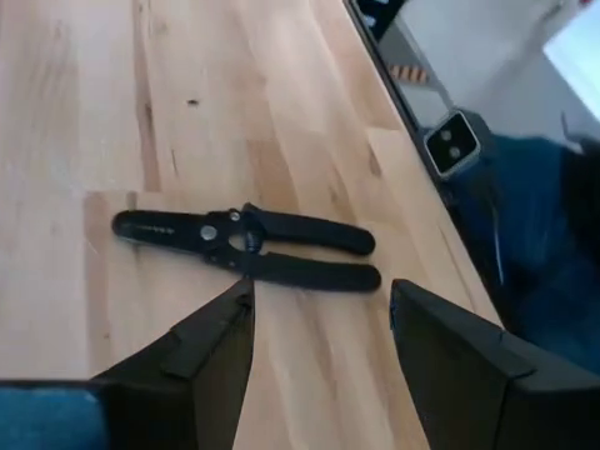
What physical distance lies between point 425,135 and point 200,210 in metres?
0.232

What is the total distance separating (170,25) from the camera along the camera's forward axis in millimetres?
327

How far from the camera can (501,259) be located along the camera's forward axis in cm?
33.7

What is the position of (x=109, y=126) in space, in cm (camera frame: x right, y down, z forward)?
(-12.1, -6.2, 25.3)

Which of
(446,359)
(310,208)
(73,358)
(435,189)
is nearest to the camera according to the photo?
(446,359)

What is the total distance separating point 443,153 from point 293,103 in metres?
0.135

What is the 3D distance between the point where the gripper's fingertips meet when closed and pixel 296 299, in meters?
0.139

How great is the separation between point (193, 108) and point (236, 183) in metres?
0.069

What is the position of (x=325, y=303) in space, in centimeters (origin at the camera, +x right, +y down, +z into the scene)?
(1.6, 4.9, 25.3)

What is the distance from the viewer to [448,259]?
31.9 centimetres

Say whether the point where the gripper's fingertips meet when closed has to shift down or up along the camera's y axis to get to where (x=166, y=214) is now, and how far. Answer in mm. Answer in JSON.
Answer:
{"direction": "up", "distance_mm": 26}

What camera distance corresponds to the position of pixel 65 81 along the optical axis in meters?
0.257

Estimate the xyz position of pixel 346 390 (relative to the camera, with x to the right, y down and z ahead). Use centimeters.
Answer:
(2.7, 9.4, 22.9)

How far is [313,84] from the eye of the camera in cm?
36.4

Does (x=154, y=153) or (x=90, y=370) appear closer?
(x=90, y=370)

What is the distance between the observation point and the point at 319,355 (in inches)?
9.18

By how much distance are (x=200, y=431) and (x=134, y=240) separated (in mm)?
180

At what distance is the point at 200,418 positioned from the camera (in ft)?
0.197

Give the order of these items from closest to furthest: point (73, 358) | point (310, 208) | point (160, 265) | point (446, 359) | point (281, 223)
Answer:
point (446, 359) < point (73, 358) < point (160, 265) < point (281, 223) < point (310, 208)

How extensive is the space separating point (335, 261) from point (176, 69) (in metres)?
0.187

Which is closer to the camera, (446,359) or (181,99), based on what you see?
(446,359)

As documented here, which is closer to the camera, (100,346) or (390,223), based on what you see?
(100,346)

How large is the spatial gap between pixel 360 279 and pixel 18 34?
27.6 centimetres

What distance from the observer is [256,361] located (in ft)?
0.710

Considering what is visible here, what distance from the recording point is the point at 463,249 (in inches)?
13.05

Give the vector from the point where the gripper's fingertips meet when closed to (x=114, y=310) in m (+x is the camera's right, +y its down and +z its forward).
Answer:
(-0.101, 0.023, 0.090)

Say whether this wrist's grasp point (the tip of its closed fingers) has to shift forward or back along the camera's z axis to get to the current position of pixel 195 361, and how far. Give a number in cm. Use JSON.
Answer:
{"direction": "back", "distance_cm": 4.8}
